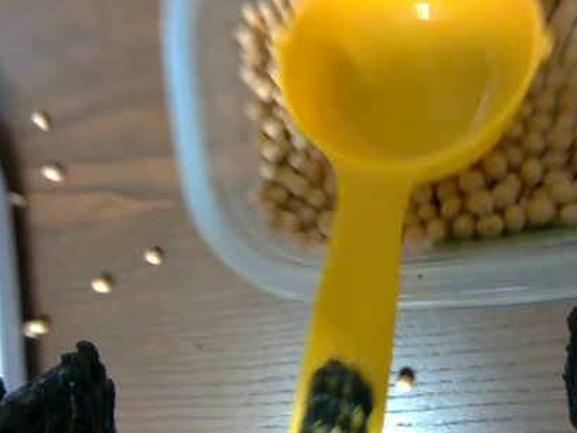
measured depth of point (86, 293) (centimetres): 23.6
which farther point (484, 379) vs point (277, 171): point (484, 379)
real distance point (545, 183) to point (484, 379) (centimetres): 8.6
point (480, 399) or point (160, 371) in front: point (480, 399)
